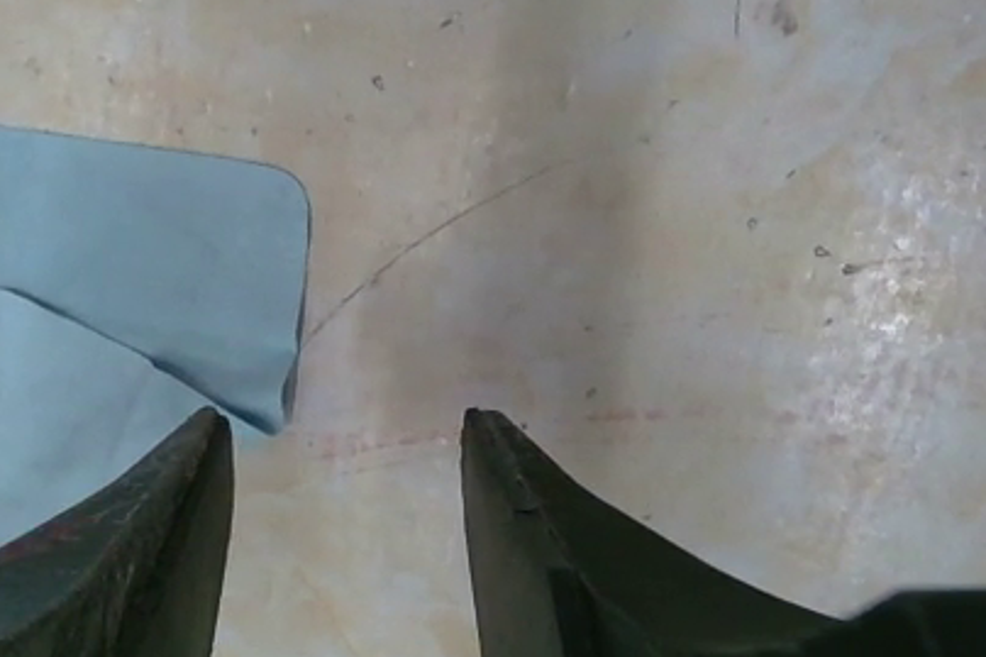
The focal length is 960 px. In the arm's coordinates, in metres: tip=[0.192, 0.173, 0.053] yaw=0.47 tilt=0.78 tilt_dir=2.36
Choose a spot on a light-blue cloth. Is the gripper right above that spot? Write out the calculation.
Light-blue cloth: at (167, 257)
Going straight down, the gripper lands at: (418, 367)
Offset right in the picture: about -0.054 m
Offset up in the picture: about 0.020 m
Picture right, in the arm's axes = (cos(yaw), sin(yaw)) = (cos(0.47), sin(0.47)) = (0.892, 0.453)
Picture up, in the arm's axes = (-sin(yaw), cos(yaw)) = (-0.453, 0.892)
Move = offset right * picture right + offset up * picture up = -0.054 * (0.892, 0.453) + 0.020 * (-0.453, 0.892) = (-0.057, -0.007) m
Target = tip + move = (0.192, 0.173) + (-0.057, -0.007) = (0.135, 0.166) m
Distance to move = sqrt((-0.057)^2 + (-0.007)^2) = 0.057 m
Lined up (within 0.02 m)? 0.057 >= 0.02, so no
